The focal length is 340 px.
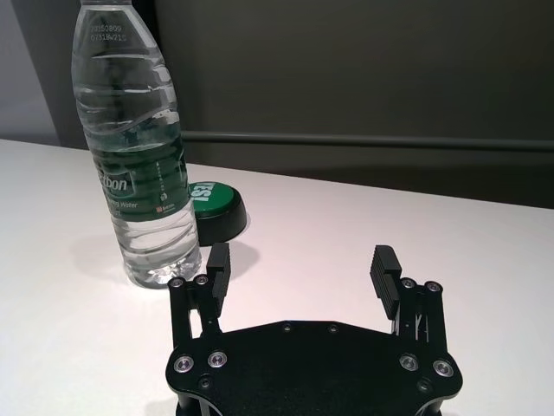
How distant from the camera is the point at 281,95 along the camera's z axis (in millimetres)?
847

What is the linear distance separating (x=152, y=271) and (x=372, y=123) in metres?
0.716

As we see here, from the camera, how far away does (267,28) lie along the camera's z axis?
0.772 meters

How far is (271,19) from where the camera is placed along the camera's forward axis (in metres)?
0.761

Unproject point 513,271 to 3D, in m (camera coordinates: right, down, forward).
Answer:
(0.201, 0.051, 0.289)

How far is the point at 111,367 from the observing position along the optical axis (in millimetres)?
214

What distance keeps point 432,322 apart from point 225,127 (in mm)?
860

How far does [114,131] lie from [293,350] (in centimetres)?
17.3

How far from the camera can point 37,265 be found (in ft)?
0.989

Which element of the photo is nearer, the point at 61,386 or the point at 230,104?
the point at 61,386

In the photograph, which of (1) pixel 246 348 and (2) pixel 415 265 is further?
(2) pixel 415 265

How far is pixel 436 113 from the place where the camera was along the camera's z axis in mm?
803

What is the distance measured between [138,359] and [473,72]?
0.842 metres

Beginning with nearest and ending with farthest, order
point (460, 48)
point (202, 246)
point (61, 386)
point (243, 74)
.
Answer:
1. point (61, 386)
2. point (202, 246)
3. point (460, 48)
4. point (243, 74)

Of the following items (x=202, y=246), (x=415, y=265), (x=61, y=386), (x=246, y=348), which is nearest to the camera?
(x=246, y=348)

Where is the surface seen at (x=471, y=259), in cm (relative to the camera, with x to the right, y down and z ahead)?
(17.3, 4.3, 30.4)

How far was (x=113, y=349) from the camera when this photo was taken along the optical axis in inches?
8.87

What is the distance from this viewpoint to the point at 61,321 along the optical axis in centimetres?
24.6

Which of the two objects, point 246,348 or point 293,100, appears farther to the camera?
point 293,100

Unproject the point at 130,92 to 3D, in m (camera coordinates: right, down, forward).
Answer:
(-0.088, -0.071, 0.201)

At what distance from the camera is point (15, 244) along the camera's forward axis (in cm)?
32.9

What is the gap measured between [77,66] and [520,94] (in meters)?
0.872

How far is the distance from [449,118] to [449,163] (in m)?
0.112
